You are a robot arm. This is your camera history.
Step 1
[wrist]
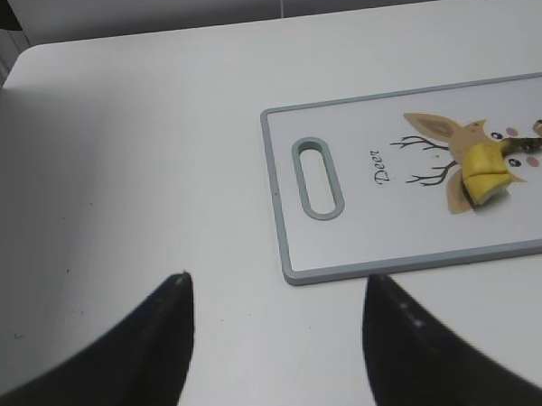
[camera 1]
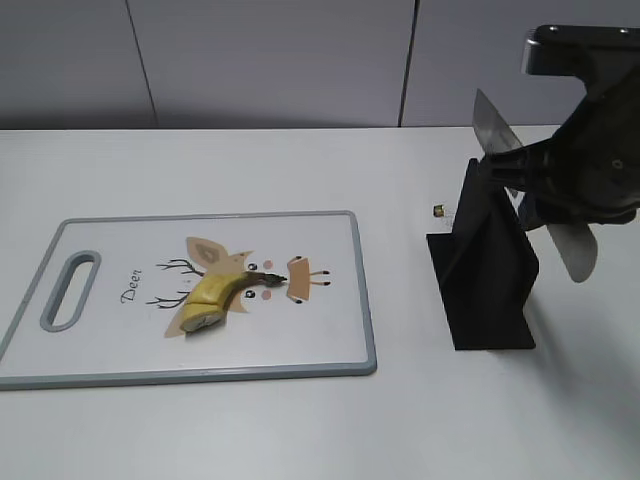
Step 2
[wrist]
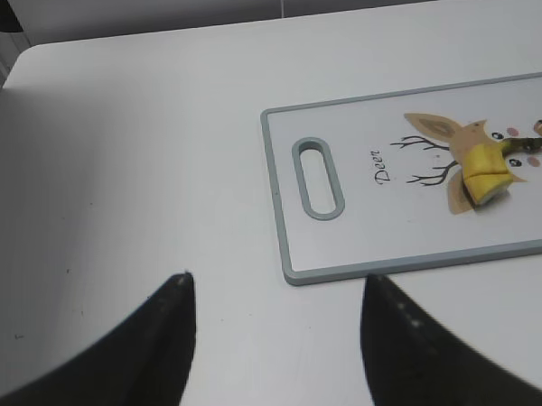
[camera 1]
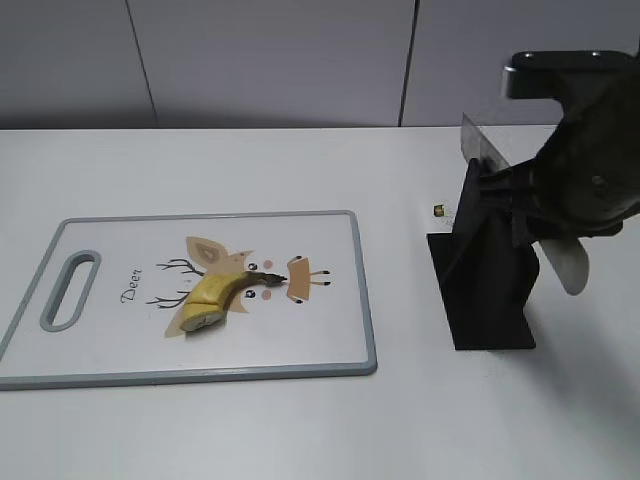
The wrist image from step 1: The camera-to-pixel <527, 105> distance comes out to 49.0 cm.
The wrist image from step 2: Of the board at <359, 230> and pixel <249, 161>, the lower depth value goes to the board at <359, 230>.
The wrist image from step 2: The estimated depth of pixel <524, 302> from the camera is 35.9 cm.
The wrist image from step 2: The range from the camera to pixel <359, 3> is 67.6 cm.
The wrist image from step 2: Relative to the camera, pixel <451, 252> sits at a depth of 38.5 cm.
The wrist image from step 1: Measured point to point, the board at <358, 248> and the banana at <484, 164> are 13.8 cm apart.
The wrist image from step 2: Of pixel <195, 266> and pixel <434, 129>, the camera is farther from pixel <434, 129>.
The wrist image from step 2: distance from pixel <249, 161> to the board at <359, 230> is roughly 14.1 cm
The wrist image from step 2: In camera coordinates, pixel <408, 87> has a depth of 53.1 cm.
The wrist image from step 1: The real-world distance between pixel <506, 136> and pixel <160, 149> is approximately 37.0 cm.
